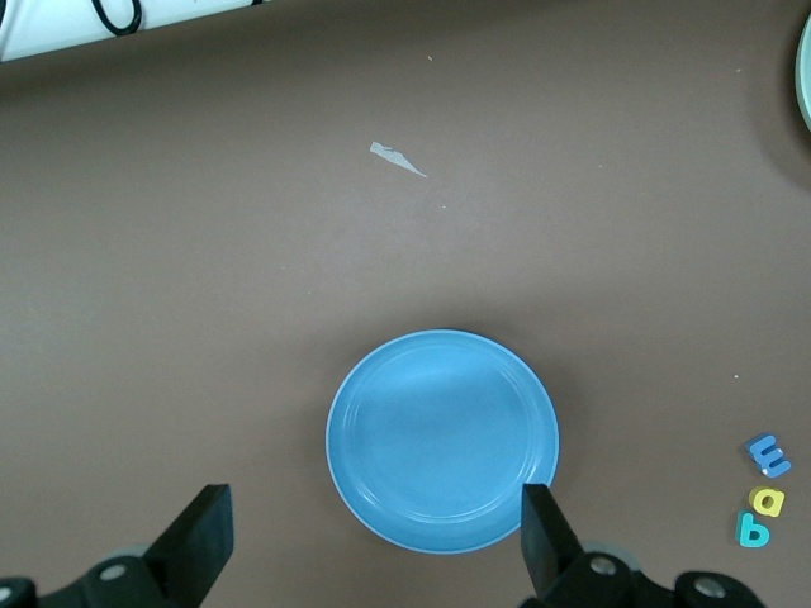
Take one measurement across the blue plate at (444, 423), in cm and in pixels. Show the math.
Physical span ≈ 19.5 cm
Edge pixels: (375, 531), (505, 350)
Span in the image = √((505 - 375)² + (531 - 350)²) = 223 px
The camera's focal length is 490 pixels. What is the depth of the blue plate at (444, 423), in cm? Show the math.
Depth = focal length · physical span / span in the image = 490 · 19.5 / 223 = 42.8 cm
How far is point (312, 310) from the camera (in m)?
0.436
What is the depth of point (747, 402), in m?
0.431
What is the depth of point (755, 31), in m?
0.404
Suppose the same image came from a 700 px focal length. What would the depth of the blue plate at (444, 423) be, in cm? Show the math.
Depth = focal length · physical span / span in the image = 700 · 19.5 / 223 = 61.2 cm
